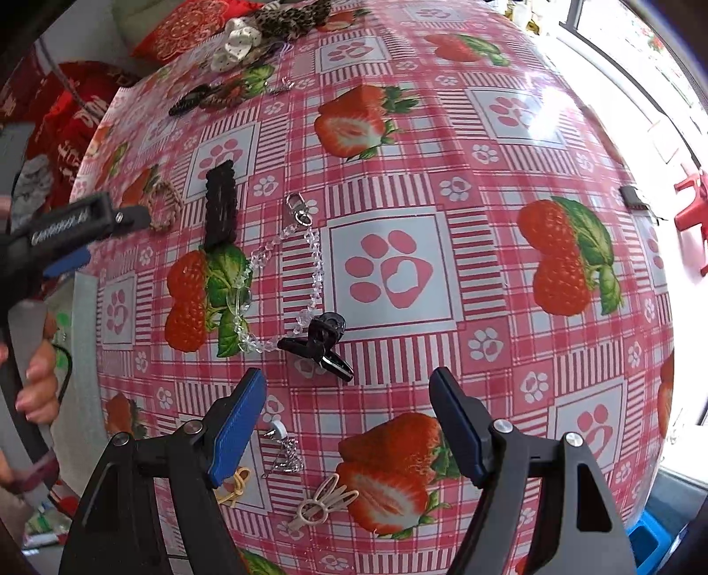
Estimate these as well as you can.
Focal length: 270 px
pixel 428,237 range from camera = 5.8 inches
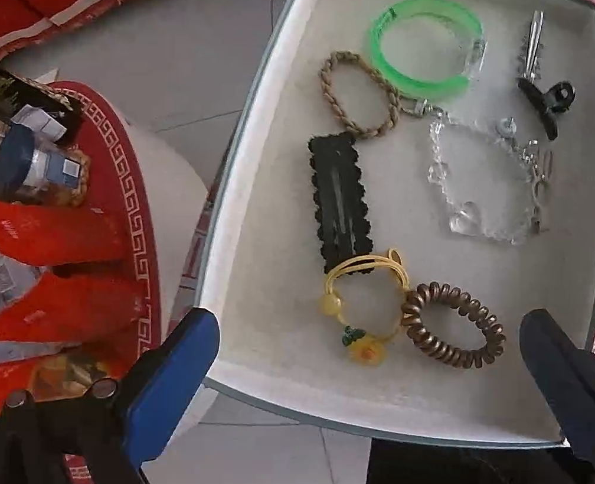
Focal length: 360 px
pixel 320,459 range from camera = 29.1 inches
